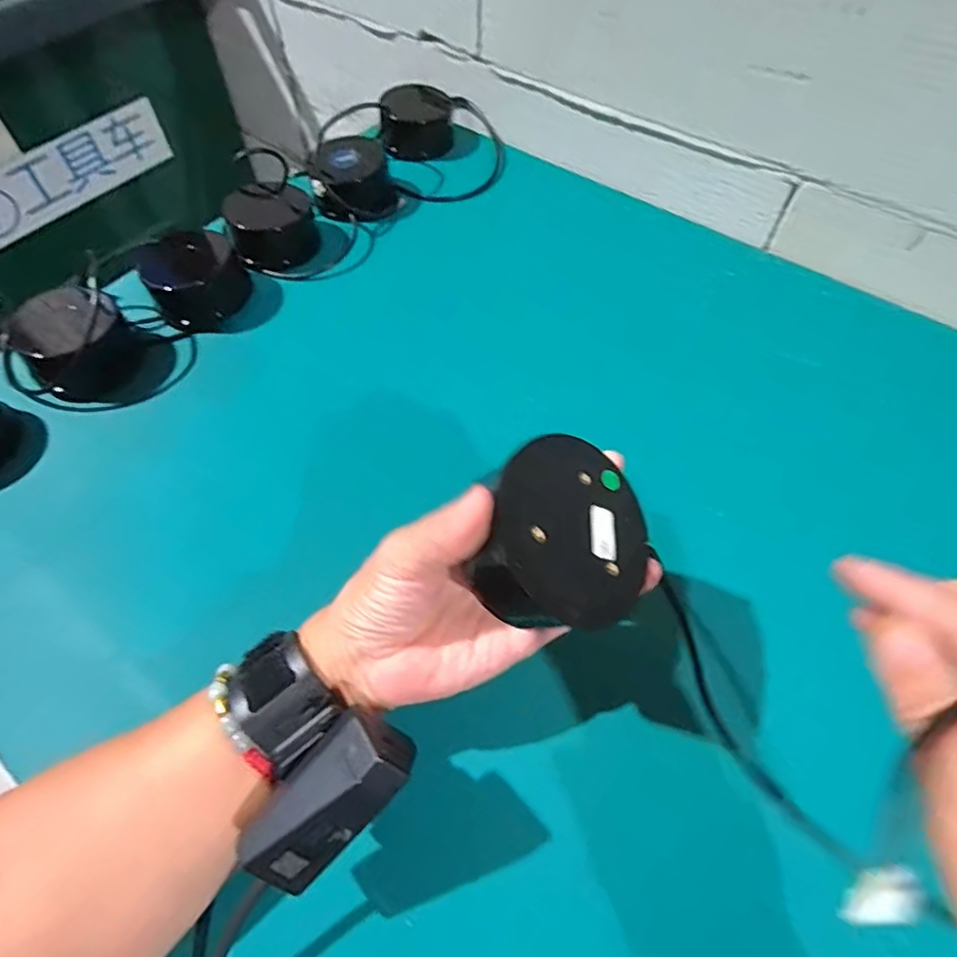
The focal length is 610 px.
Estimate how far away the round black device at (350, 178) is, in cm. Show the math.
Endpoints: (312, 178), (392, 178)
True span ~ 6.9 cm
Span in pixels = 392 - 312 = 80 px
Depth = focal length * true span / span in pixels = 610 * 6.9 / 80 = 52.6 cm
